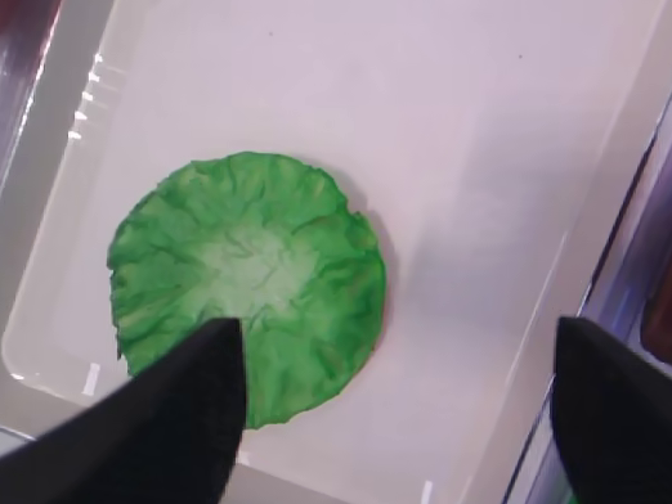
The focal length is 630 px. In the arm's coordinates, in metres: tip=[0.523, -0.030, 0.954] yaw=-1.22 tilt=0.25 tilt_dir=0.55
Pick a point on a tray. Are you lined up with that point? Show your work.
Tray: pixel (424, 82)
Spot straight below the gripper: (414, 235)
Error right in the image ≈ 0.003 m
Error up in the image ≈ 0.070 m
Image right, in the arm's axes = (cos(yaw), sin(yaw)) = (cos(-1.22), sin(-1.22)) = (0.344, -0.939)
Image up, in the arm's axes = (-sin(yaw), cos(yaw)) = (0.939, 0.344)
Move = error right * image right + error up * image up = 0.003 * (0.344, -0.939) + 0.070 * (0.939, 0.344) = (0.067, 0.021) m
Target = tip + move = (0.523, -0.030) + (0.067, 0.021) = (0.590, -0.009) m
Distance to move = sqrt(0.067^2 + 0.021^2) = 0.070 m
Lined up (within 0.02 m)? 0.070 >= 0.02, so no
